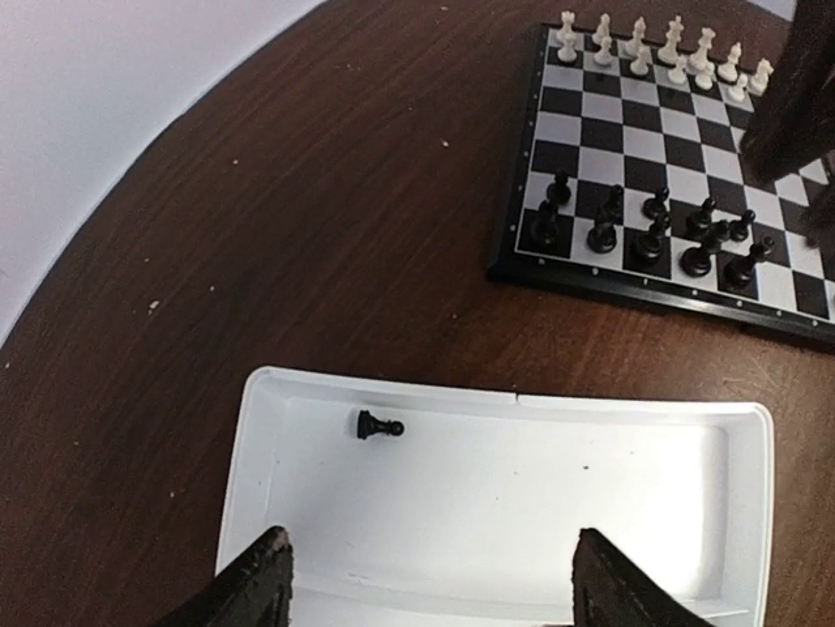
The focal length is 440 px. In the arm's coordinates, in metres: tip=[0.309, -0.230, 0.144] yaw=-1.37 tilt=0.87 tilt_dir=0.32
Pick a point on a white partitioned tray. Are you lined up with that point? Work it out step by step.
White partitioned tray: at (441, 525)
Going straight down, the gripper lands at: (466, 535)
Error right in the picture ≈ -0.012 m
Error up in the picture ≈ 0.005 m
Picture right, in the arm's axes = (cos(yaw), sin(yaw)) = (cos(-1.37), sin(-1.37)) = (0.199, -0.980)
Picture up, in the arm's axes = (-sin(yaw), cos(yaw)) = (0.980, 0.199)
Move = error right × picture right + error up × picture up = -0.012 × (0.199, -0.980) + 0.005 × (0.980, 0.199) = (0.003, 0.013) m
Target = tip + move = (0.309, -0.230) + (0.003, 0.013) = (0.312, -0.217) m
Length of the move = √(0.003² + 0.013²) = 0.013 m
Lined up (within 0.02 m)? 0.013 < 0.02, so yes
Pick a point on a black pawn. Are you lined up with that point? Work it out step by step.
Black pawn: at (369, 425)
Going straight down, the gripper lands at: (466, 535)
Error right in the picture ≈ -0.050 m
Error up in the picture ≈ 0.057 m
Picture right, in the arm's axes = (cos(yaw), sin(yaw)) = (cos(-1.37), sin(-1.37)) = (0.199, -0.980)
Picture up, in the arm's axes = (-sin(yaw), cos(yaw)) = (0.980, 0.199)
Move = error right × picture right + error up × picture up = -0.050 × (0.199, -0.980) + 0.057 × (0.980, 0.199) = (0.046, 0.060) m
Target = tip + move = (0.309, -0.230) + (0.046, 0.060) = (0.355, -0.170) m
Length of the move = √(0.046² + 0.060²) = 0.076 m
Lined up (within 0.02 m)? 0.076 ≥ 0.02, so no
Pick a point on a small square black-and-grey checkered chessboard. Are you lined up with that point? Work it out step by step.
Small square black-and-grey checkered chessboard: at (609, 127)
Going straight down, the gripper lands at: (466, 535)
Error right in the picture ≈ 0.115 m
Error up in the picture ≈ 0.259 m
Picture right, in the arm's axes = (cos(yaw), sin(yaw)) = (cos(-1.37), sin(-1.37)) = (0.199, -0.980)
Picture up, in the arm's axes = (-sin(yaw), cos(yaw)) = (0.980, 0.199)
Move = error right × picture right + error up × picture up = 0.115 × (0.199, -0.980) + 0.259 × (0.980, 0.199) = (0.277, -0.061) m
Target = tip + move = (0.309, -0.230) + (0.277, -0.061) = (0.586, -0.291) m
Length of the move = √(0.277² + (-0.061)²) = 0.284 m
Lined up (within 0.02 m)? 0.284 ≥ 0.02, so no
